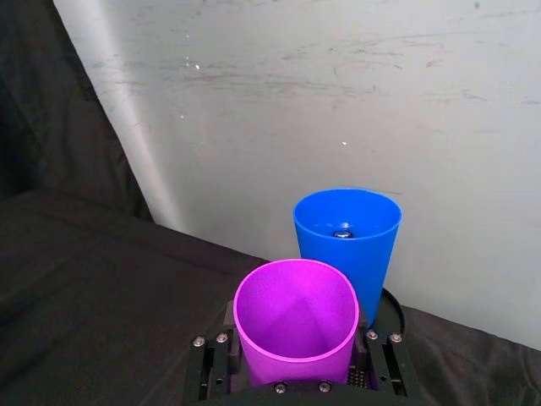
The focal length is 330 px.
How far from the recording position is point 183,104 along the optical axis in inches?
30.26

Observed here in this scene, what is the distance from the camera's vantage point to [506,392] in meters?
0.266

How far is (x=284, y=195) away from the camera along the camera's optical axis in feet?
2.500

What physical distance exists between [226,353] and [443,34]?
0.500 m

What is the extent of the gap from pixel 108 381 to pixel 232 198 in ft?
1.891

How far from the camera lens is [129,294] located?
0.412m

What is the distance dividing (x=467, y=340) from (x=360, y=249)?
8.44 inches

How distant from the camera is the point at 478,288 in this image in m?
0.633

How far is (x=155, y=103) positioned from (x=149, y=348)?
63.5 centimetres

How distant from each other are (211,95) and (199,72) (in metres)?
0.051

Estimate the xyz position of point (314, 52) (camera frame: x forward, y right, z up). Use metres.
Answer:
(0.553, 0.074, 0.253)

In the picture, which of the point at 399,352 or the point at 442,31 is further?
the point at 442,31

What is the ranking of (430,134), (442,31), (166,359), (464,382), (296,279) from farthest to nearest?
(430,134) → (442,31) → (166,359) → (464,382) → (296,279)

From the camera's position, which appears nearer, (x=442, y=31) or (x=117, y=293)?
(x=117, y=293)

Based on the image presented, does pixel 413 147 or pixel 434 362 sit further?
pixel 413 147

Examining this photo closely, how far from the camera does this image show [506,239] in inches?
21.79

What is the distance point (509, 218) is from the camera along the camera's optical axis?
533mm

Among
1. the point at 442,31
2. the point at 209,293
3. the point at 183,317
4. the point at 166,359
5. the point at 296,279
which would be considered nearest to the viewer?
the point at 296,279

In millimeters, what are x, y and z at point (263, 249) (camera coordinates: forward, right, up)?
(918, -18, -128)

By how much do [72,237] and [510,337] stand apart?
83.9cm

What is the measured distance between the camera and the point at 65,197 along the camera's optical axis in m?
0.662

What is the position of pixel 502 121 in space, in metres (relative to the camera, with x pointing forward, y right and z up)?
(0.468, 0.330, 0.117)

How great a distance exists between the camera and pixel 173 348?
1.120 ft
